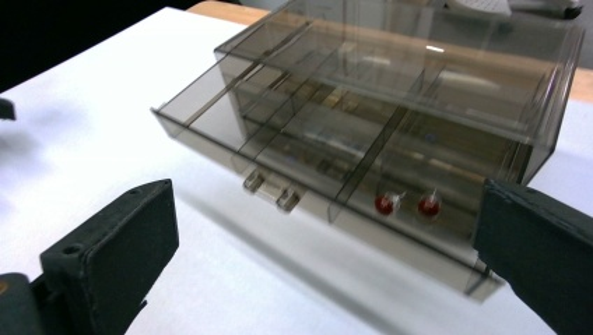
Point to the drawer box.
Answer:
(390, 119)

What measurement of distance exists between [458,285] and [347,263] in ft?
0.314

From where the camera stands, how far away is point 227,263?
23.7 centimetres

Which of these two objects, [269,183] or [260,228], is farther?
[260,228]

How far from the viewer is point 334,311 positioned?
204mm

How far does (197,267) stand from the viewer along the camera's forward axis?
0.779ft

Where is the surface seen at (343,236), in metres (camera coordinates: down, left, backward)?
(0.055, -0.037, -0.239)

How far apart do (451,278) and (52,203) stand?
1.167ft

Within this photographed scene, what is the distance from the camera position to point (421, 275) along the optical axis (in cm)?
21.2

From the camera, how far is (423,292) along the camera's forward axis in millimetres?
204

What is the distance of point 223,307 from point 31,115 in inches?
16.19

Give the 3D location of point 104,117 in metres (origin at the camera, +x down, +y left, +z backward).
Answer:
(-0.064, 0.247, -0.389)

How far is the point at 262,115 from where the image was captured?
27.6 centimetres

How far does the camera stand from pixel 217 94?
257 millimetres

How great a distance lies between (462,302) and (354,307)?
0.070 metres

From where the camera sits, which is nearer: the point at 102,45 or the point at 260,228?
the point at 260,228

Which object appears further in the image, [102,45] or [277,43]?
[102,45]

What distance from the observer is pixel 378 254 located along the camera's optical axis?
0.740ft
